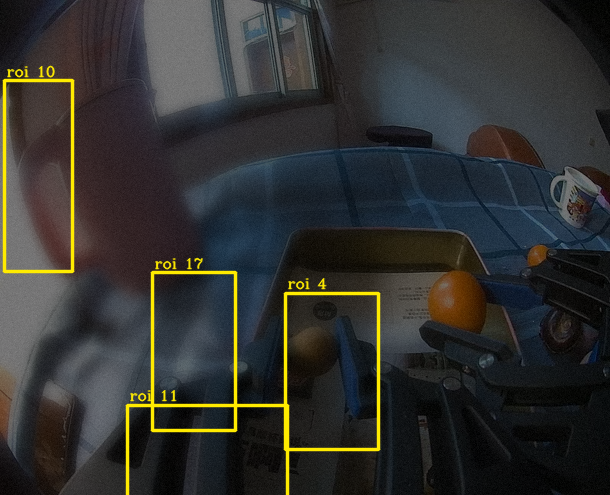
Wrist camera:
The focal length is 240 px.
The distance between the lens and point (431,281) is 7.3 in.
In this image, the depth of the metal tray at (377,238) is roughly 7.3 in.
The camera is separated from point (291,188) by 11.9 in.
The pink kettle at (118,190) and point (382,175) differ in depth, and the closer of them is the pink kettle at (118,190).
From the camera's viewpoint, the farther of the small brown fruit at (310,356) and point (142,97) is point (142,97).
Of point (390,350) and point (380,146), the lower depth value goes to point (390,350).
